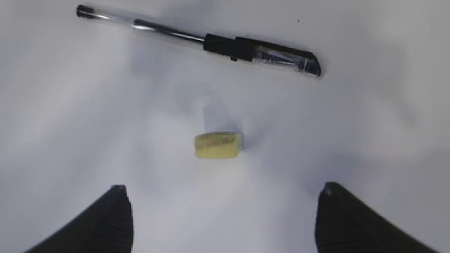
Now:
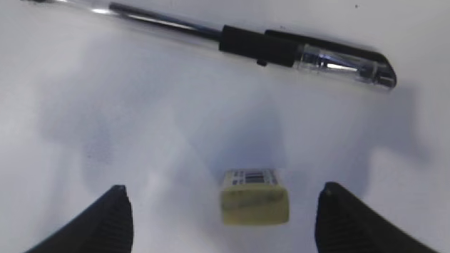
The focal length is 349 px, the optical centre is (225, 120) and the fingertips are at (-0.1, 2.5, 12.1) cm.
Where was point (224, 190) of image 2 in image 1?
[198, 135]
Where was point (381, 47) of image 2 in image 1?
[313, 47]
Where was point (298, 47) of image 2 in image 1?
[254, 48]
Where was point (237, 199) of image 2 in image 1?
[205, 140]
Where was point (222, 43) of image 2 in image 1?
[204, 45]
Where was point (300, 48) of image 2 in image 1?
[256, 49]
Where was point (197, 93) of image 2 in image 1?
[189, 79]
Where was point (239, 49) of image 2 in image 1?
[216, 49]
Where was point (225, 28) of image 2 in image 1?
[207, 35]
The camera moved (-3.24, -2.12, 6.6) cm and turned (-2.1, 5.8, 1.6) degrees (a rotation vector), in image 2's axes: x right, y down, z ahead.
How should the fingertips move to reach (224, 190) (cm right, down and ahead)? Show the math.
Same point in image 1: (198, 135)
Lens distortion: small
Without the rotation = (198, 135) rotated by (2.1, -5.8, -1.6) degrees = (162, 124)
Shift in y = 124 - 190 = -66 px
Pixels from centre = 124 - 120 = 4 px
Depth = (focal length · move down - pixels from centre · move ahead) / shift = (349 · (-2.12) - 4 · 6.6) / (-66) = (-739.88 - 26.4) / (-66) = -766.28 / (-66) = 11.6 cm
Right of the camera = (x - centre x) · depth / focal length = (224 - 225) · 11.6 / 349 = 0.0 cm
Down from the camera = (y - centre y) · depth / focal length = (190 - 120) · 11.6 / 349 = 2.3 cm
Offset = (right, down, depth) - fingertips = (0.0, 2.3, 11.6) - (-0.1, 2.5, 12.1) = (0.1, -0.2, -0.5) cm
Between the fingers? yes
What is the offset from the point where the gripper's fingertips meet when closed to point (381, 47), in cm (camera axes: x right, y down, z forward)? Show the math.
Same point in image 1: (313, 47)
Lens distortion: small
Without the rotation = (313, 47) rotated by (2.1, -5.8, -1.6) degrees = (275, 33)
Shift in x = 275 - 381 = -106 px
Pixels from centre = 275 - 225 = 50 px
Depth = (focal length · move right - pixels from centre · move ahead) / shift = (349 · (-3.24) - 50 · 6.6) / (-106) = (-1130.76 - 330) / (-106) = -1460.76 / (-106) = 13.8 cm
Right of the camera = (x - centre x) · depth / focal length = (381 - 225) · 13.8 / 349 = 6.2 cm
Down from the camera = (y - centre y) · depth / focal length = (47 - 120) · 13.8 / 349 = -2.9 cm
Offset = (right, down, depth) - fingertips = (6.2, -2.9, 13.8) - (-0.1, 2.5, 12.1) = (6.3, -5.4, 1.7) cm
Between the fingers? no
